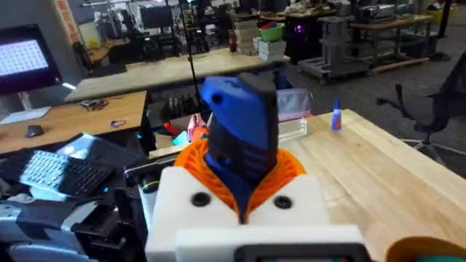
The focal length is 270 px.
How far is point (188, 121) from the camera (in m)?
1.32
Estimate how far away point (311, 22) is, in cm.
482.9
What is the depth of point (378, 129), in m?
0.92
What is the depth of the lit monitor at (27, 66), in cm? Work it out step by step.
True size ~ 38.9 cm
Edges: (20, 26), (32, 89)
Apparent size = sqrt((32 - 20)**2 + (89 - 26)**2) = 64 px
Depth = focal length * true size / apparent size = 270 * 38.9 / 64 = 164.1 cm
